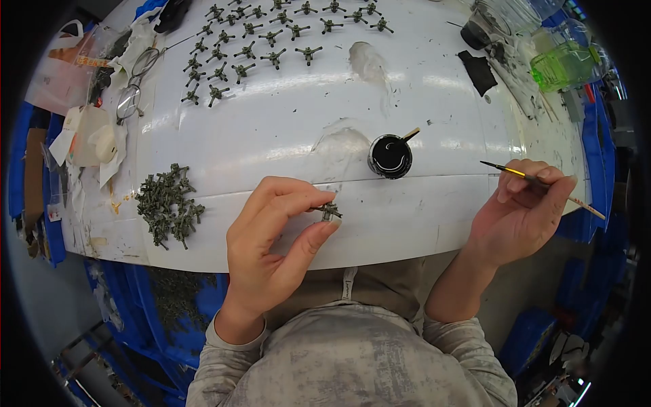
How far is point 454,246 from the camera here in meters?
0.210

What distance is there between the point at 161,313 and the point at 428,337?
0.841m

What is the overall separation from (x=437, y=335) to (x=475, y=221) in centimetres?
20.5

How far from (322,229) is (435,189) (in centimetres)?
13.7

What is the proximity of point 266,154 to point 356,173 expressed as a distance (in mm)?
89

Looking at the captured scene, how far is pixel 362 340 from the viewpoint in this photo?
20.0 cm

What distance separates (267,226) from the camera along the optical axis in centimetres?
12.6

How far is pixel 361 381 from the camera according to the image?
158 mm

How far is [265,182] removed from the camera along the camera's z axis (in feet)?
0.464

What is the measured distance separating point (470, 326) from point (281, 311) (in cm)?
31.8

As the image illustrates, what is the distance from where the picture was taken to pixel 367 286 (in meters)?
0.355

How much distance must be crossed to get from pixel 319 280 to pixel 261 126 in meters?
0.287

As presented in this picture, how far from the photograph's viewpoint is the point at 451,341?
212 mm

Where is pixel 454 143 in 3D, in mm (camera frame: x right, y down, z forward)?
(147, -72, 197)

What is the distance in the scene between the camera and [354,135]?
0.640 ft

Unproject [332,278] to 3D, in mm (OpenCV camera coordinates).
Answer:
(12, 134, 370)

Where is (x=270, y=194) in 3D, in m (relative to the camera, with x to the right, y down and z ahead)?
(-0.038, -0.008, 0.141)

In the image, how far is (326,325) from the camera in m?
0.245
